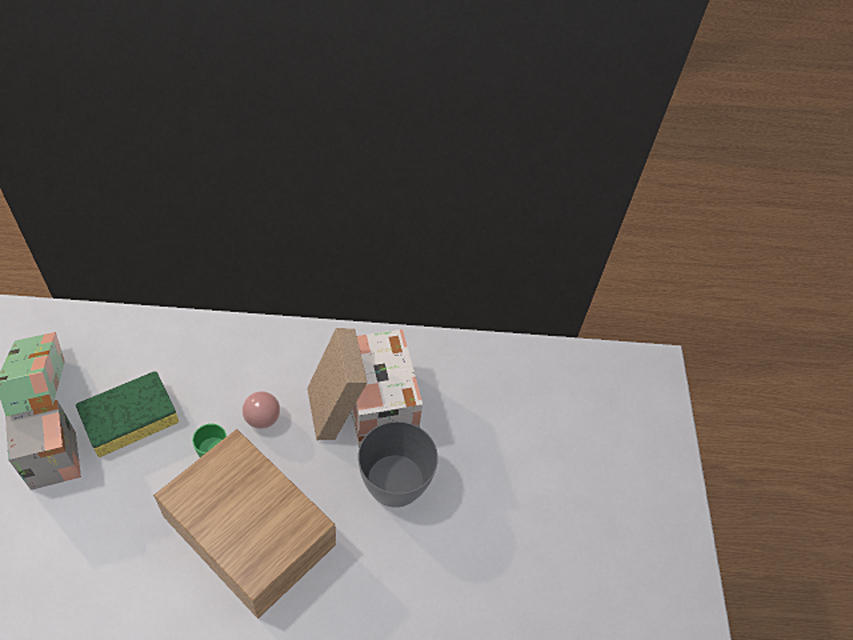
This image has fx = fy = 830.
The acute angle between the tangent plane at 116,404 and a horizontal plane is 0°.
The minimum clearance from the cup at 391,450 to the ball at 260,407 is 103 millimetres.
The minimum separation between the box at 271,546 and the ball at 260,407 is 25 millimetres.
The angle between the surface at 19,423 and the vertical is 90°.
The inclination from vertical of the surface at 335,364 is 18°.
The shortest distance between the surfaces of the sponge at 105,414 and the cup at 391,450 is 202 millimetres.
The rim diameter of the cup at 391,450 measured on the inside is 77 millimetres.
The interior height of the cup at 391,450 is 55 millimetres.
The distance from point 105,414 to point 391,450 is 297 millimetres.
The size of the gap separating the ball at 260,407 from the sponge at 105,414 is 68 millimetres.
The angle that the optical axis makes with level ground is 54°.
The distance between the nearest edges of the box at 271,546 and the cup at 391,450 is 51 millimetres.
